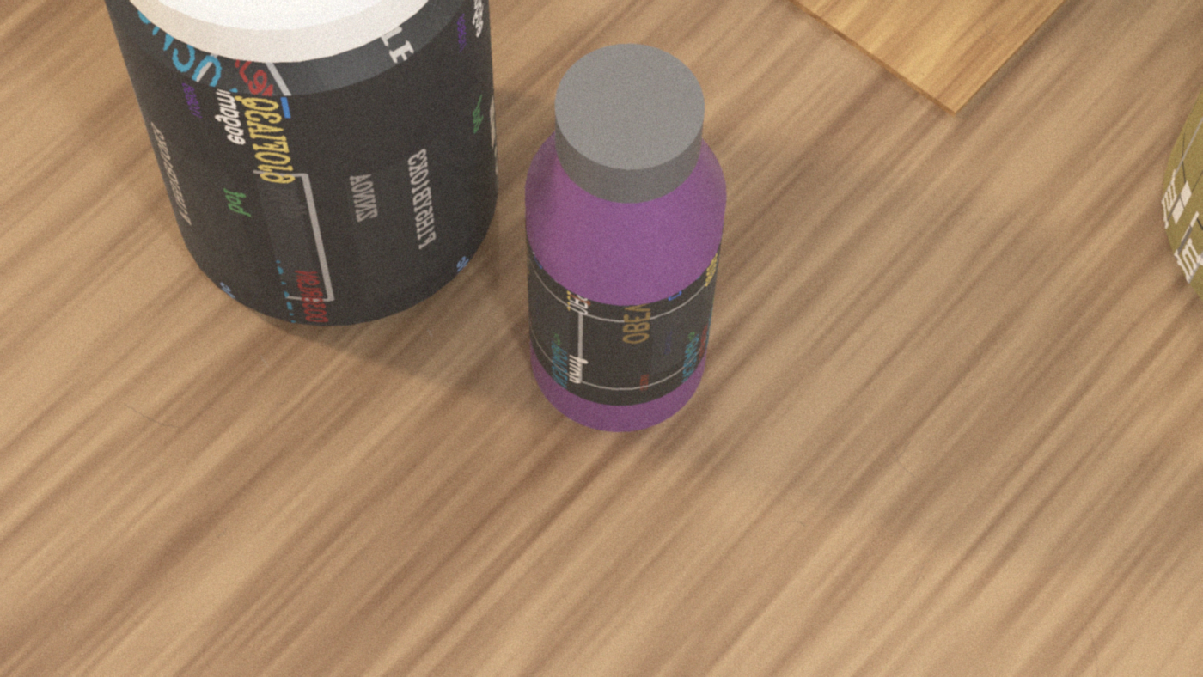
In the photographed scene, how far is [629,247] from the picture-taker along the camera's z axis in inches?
17.15

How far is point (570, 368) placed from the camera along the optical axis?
486mm

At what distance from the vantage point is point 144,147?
0.54 m

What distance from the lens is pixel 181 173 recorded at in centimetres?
47.2

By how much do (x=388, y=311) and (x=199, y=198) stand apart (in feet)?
0.20

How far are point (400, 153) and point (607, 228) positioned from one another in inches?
2.12

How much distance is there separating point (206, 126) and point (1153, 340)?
238mm

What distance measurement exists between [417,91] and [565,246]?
4.5 cm

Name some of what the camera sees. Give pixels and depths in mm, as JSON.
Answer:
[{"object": "bottle", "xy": [623, 240], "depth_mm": 434}]

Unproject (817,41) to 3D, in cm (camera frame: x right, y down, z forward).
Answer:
(5.8, -7.9, 56.2)

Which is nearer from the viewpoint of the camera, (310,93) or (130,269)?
(310,93)

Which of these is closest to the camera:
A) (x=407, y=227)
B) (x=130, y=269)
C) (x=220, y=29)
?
(x=220, y=29)

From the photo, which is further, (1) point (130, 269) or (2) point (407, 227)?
(1) point (130, 269)

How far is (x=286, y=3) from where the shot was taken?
411 mm

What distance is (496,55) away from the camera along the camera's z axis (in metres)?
0.56

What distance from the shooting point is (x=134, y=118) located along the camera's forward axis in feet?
1.80

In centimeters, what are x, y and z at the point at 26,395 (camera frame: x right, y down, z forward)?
(-13.9, 1.4, 51.2)

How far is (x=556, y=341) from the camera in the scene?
1.572ft
